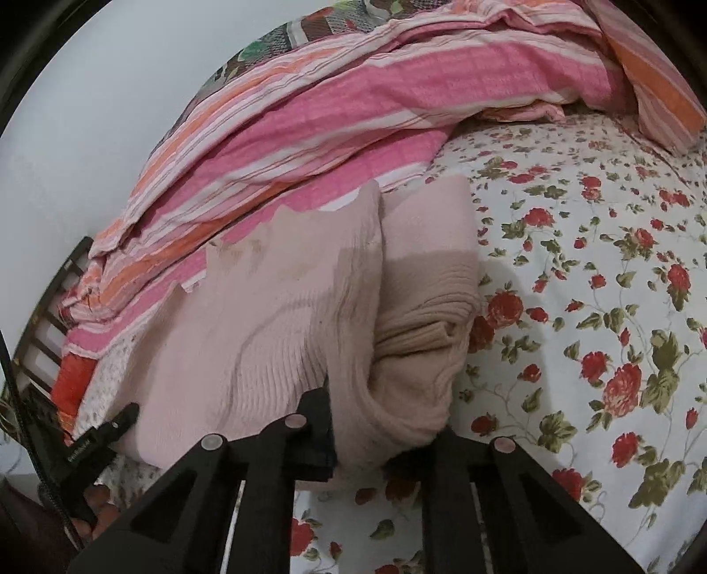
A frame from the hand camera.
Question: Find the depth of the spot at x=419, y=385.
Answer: The spot at x=419, y=385 sits about 8.8 centimeters away.

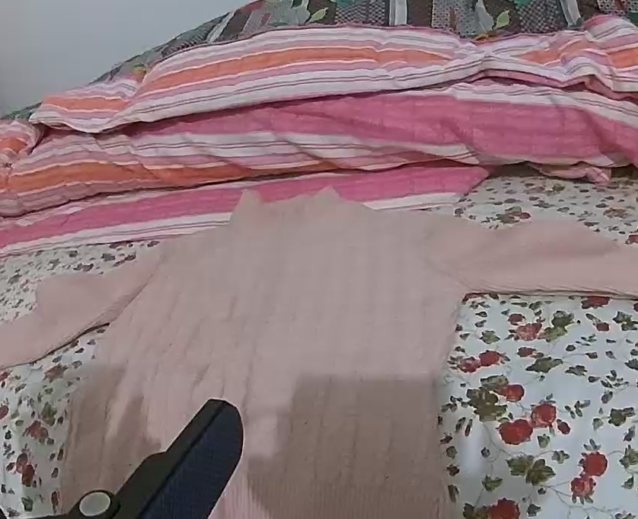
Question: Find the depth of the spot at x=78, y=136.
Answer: The spot at x=78, y=136 sits about 72.9 centimeters away.

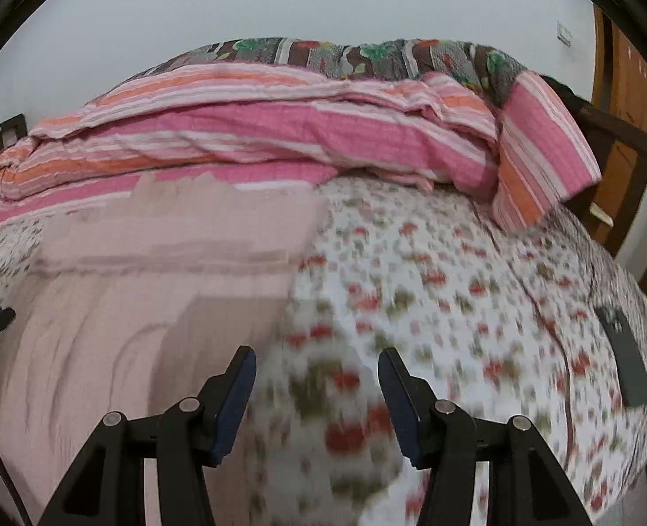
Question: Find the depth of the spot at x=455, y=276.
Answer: The spot at x=455, y=276 sits about 25.0 centimeters away.

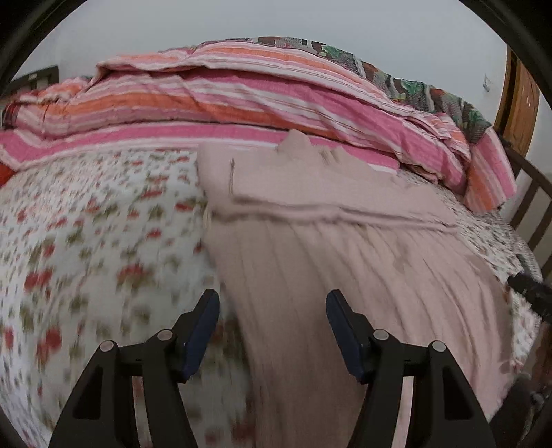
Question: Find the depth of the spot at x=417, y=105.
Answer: The spot at x=417, y=105 sits about 45.4 centimeters away.

